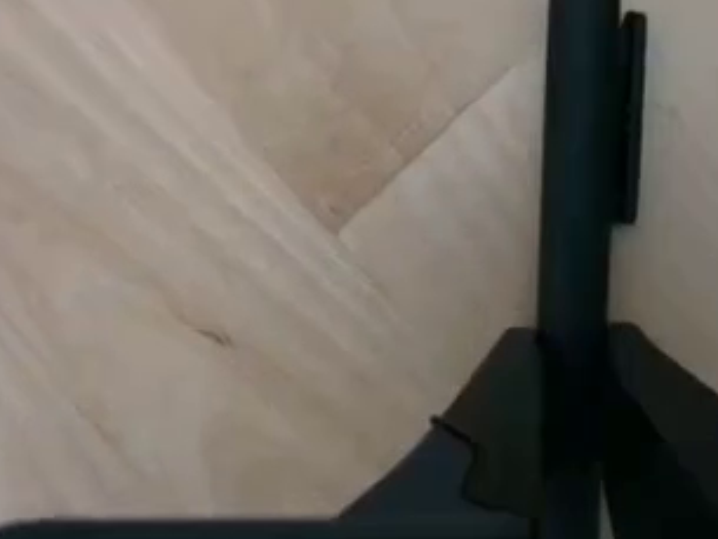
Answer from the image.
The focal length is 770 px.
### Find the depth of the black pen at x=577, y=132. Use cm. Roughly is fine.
about 9 centimetres

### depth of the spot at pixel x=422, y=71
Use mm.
about 113 millimetres

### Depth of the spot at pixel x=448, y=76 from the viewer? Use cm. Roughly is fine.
about 11 centimetres

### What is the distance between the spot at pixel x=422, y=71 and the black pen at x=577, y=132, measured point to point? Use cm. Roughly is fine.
about 3 centimetres

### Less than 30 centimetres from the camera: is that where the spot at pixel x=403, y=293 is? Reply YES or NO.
YES

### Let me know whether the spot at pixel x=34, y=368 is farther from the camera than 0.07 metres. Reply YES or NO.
YES

